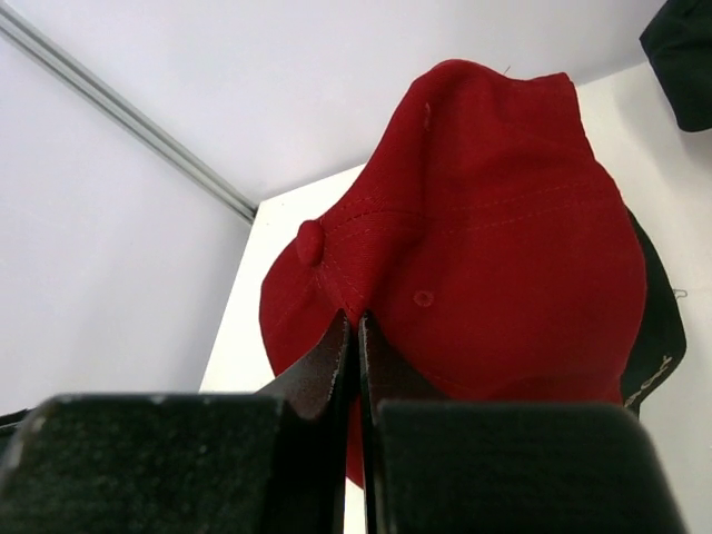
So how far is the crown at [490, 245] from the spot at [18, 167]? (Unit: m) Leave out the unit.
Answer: 0.711
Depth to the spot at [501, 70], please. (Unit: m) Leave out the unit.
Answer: 0.588
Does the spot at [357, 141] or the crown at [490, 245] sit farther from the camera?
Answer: spot at [357, 141]
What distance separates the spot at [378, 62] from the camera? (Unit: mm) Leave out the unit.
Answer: 606
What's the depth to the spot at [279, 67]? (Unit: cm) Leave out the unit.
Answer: 63.4
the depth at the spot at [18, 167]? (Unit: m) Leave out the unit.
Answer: 0.616
